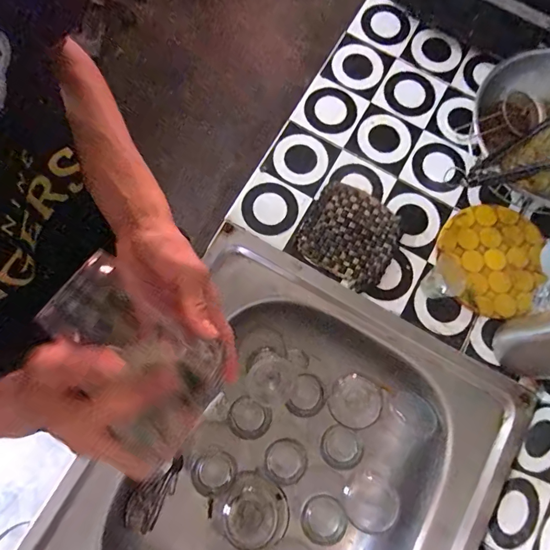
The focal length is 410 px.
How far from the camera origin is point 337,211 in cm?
62.8

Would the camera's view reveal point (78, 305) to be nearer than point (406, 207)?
Yes

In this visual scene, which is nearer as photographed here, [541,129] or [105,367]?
[105,367]

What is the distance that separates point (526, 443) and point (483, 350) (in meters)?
0.129

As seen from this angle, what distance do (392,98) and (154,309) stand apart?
56.5 centimetres

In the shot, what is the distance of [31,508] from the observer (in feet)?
4.009

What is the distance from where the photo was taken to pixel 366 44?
700 millimetres

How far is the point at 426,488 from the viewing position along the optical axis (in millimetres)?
559

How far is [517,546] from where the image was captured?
0.474m

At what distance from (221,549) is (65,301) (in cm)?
50.6

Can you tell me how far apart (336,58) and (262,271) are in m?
0.399

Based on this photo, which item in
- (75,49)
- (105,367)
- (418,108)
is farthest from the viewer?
(418,108)

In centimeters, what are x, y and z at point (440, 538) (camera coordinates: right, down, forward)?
(22.5, 35.7, 55.5)

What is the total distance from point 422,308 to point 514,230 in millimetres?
185

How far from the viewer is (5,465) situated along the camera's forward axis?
1.255 m

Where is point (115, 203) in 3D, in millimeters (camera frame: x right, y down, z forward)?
(-140, -63, 359)

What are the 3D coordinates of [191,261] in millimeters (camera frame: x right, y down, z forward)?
(-67, -11, 331)

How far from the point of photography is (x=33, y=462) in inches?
49.47

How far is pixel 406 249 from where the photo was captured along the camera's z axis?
2.039 feet

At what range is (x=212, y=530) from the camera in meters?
0.621

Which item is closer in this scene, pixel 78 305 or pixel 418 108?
pixel 78 305

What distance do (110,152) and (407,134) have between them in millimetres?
488

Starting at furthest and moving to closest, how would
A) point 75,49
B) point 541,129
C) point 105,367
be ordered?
point 541,129 → point 75,49 → point 105,367
